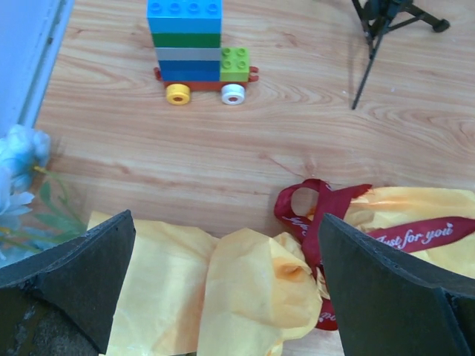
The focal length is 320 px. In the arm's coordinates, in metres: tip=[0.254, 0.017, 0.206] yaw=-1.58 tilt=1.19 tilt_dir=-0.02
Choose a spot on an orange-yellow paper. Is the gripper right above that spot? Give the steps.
Orange-yellow paper: at (220, 298)
Spot straight below the gripper: (221, 244)
Error right in the image ≈ -0.001 m
Error up in the image ≈ -0.041 m
Image right, in the arm's axes = (cos(yaw), sin(yaw)) = (cos(-1.58), sin(-1.58)) = (-0.009, -1.000)
Image up, in the arm's axes = (-sin(yaw), cos(yaw)) = (1.000, -0.009)
Move = error right × image right + error up × image up = -0.001 × (-0.009, -1.000) + (-0.041) × (1.000, -0.009) = (-0.041, 0.001) m
Goal = tip + move = (0.254, 0.017) + (-0.041, 0.001) = (0.213, 0.018) m
Distance to move = √((-0.041)² + 0.001²) = 0.041 m
Lined up (within 0.02 m)? 0.041 ≥ 0.02, so no
